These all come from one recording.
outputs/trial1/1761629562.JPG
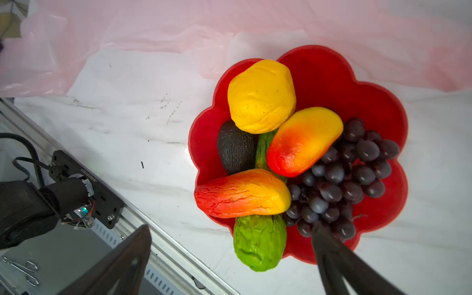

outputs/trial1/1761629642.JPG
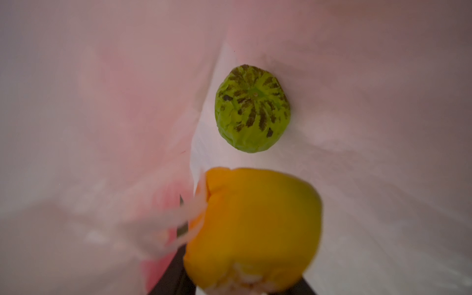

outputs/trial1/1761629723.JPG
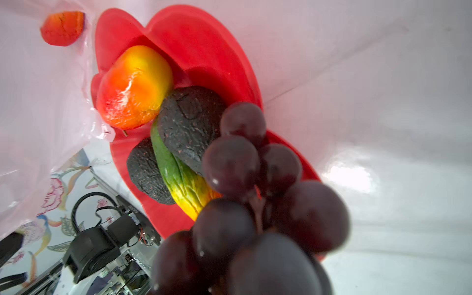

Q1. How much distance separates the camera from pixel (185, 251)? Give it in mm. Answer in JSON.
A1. {"estimate_mm": 66}

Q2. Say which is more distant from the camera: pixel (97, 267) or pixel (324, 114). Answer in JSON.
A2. {"estimate": "pixel (97, 267)"}

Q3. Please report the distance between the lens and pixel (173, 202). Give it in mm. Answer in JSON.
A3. {"estimate_mm": 201}

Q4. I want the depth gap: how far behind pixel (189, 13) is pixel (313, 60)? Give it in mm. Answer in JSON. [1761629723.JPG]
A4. {"estimate_mm": 22}

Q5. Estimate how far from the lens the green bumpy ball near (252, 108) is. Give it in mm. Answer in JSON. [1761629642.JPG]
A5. {"estimate_mm": 120}

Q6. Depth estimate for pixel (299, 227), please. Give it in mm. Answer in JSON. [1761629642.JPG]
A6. {"estimate_mm": 65}

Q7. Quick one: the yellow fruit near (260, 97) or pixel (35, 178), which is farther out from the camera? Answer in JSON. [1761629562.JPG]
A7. {"estimate": "pixel (35, 178)"}

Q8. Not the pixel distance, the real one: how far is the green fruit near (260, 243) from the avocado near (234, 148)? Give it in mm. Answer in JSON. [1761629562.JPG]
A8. {"estimate_mm": 103}

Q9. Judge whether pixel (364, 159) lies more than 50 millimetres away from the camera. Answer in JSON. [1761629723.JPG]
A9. {"estimate": true}

